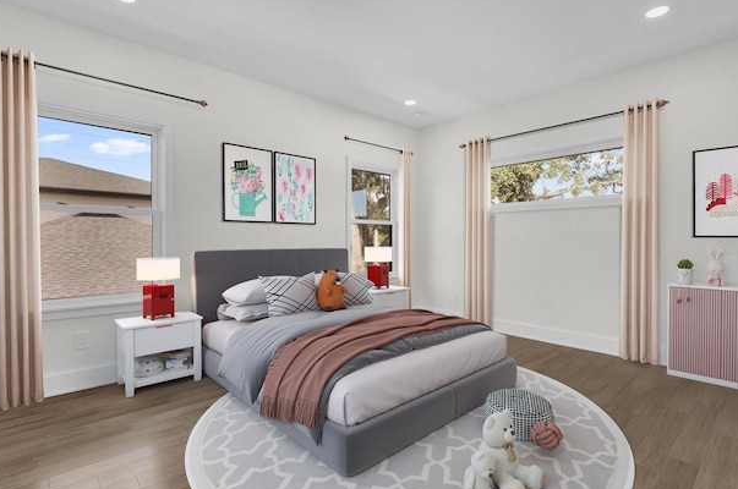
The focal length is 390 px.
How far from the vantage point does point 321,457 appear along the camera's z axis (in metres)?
2.05

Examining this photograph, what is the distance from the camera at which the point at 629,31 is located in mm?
3145

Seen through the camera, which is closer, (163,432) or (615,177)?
(163,432)

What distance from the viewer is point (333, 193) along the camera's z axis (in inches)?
190

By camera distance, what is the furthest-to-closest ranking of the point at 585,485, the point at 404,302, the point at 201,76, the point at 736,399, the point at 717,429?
the point at 404,302, the point at 201,76, the point at 736,399, the point at 717,429, the point at 585,485

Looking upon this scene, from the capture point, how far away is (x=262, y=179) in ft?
13.7

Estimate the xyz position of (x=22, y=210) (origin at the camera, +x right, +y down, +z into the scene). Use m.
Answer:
(-2.46, -0.24, 2.82)

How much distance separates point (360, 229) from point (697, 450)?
3.95 metres

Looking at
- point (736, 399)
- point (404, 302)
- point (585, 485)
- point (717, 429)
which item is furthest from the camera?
point (404, 302)

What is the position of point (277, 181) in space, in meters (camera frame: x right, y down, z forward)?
(-1.00, -0.69, 4.29)

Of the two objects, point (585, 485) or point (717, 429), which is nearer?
point (585, 485)

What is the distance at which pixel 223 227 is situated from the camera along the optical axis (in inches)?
154

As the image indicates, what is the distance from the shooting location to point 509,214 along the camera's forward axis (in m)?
4.92

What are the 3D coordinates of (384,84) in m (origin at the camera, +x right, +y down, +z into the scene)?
(0.17, -1.72, 4.24)

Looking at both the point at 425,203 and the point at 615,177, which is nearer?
the point at 615,177

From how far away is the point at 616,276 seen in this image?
4021mm

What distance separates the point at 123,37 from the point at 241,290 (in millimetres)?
2316

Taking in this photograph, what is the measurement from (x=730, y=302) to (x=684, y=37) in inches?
87.4

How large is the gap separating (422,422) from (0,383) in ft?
9.54

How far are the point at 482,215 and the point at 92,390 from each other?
4.40 metres

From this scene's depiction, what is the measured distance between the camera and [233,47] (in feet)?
11.2

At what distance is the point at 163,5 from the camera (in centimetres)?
284

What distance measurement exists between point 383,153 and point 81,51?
134 inches
